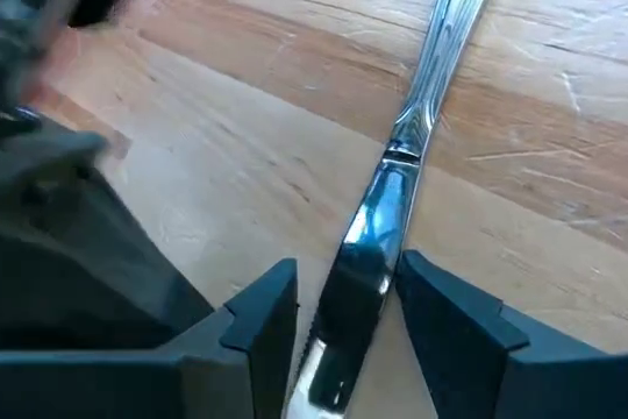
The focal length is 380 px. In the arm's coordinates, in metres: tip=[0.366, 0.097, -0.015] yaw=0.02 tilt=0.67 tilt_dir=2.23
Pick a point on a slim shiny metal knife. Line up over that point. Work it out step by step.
Slim shiny metal knife: pixel (394, 193)
Where the gripper would land: (354, 275)
Offset right in the picture ≈ 0.013 m
Offset up in the picture ≈ 0.023 m
Picture right, in the arm's axes = (cos(yaw), sin(yaw)) = (cos(0.02), sin(0.02)) = (1.000, 0.020)
Picture up, in the arm's axes = (-sin(yaw), cos(yaw)) = (-0.020, 1.000)
Move = offset right × picture right + offset up × picture up = 0.013 × (1.000, 0.020) + 0.023 × (-0.020, 1.000) = (0.013, 0.023) m
Target = tip + move = (0.366, 0.097) + (0.013, 0.023) = (0.379, 0.120) m
Length of the move = √(0.013² + 0.023²) = 0.026 m
Lined up to begin with (within 0.02 m)? 0.026 ≥ 0.02, so no
